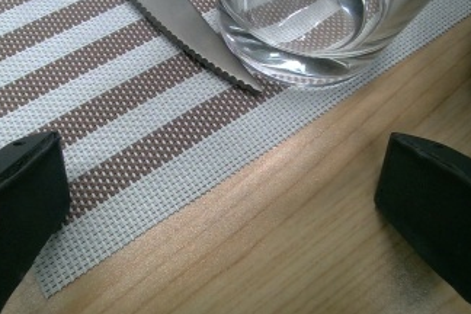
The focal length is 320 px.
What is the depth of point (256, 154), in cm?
10.1
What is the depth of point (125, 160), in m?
0.100
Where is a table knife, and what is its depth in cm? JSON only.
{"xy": [183, 23], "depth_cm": 11.9}
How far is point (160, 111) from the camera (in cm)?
10.7
